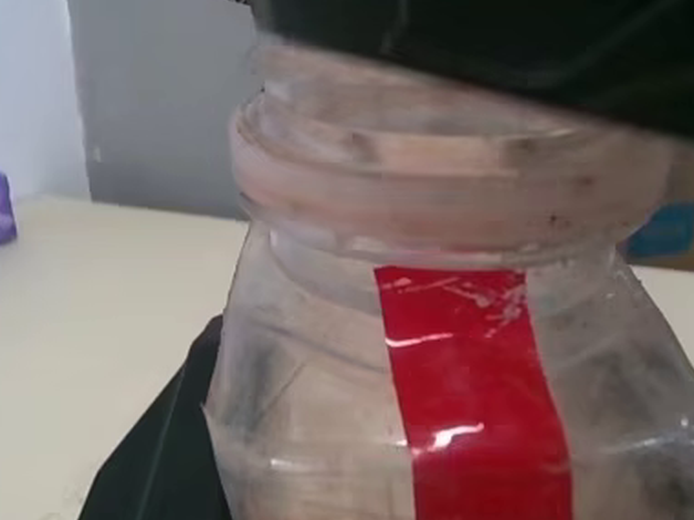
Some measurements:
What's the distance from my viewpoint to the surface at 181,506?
6.1 cm
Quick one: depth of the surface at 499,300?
6.2 cm
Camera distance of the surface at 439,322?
6.2 cm
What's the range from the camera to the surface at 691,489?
6.1 cm
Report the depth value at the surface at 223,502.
6.2 cm
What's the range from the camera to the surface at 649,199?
6.2 cm
